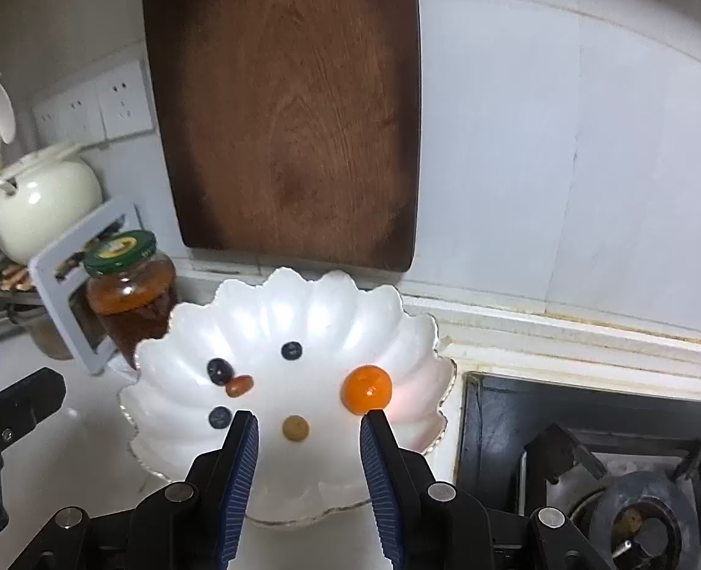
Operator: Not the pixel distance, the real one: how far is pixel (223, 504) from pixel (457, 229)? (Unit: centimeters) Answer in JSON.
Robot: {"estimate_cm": 34.3}
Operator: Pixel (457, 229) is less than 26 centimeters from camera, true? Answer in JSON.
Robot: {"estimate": false}
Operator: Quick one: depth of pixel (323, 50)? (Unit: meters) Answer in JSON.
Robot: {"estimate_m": 0.273}
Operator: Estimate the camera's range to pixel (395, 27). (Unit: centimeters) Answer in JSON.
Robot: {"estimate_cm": 24.9}
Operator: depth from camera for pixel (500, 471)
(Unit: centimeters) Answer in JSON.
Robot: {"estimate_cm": 27.8}
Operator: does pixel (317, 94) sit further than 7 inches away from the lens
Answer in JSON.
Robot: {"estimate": true}
